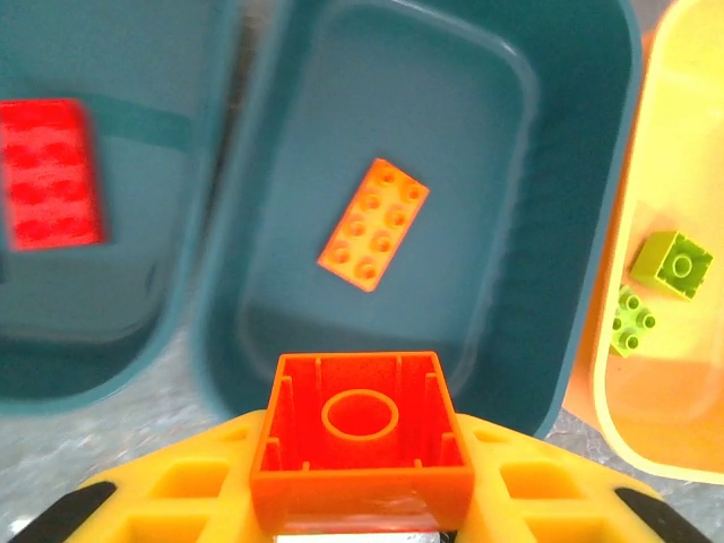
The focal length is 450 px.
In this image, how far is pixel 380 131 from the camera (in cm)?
24.1

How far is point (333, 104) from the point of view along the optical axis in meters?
0.235

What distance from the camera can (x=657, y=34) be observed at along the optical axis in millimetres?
204

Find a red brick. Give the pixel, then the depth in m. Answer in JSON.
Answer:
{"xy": [48, 172], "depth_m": 0.191}

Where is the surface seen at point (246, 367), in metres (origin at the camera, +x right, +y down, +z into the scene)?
(-0.055, 0.047, 0.221)

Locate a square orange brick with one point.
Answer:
(362, 436)

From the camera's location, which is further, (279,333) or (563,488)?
(279,333)

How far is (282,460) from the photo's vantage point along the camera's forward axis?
7.5 centimetres

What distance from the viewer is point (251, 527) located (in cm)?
5.6

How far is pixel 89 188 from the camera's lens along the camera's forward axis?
7.77 inches

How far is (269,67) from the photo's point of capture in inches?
6.66

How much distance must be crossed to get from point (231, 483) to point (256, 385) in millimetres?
158

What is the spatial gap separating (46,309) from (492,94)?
0.259 metres

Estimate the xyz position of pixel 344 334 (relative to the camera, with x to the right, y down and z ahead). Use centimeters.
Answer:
(-0.6, 3.3, 24.0)

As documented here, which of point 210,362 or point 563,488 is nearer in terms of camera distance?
point 563,488

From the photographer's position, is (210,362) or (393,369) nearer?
(393,369)

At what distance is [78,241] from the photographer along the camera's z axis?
0.195 m

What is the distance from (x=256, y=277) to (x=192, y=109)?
89mm

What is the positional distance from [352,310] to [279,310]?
39 millimetres
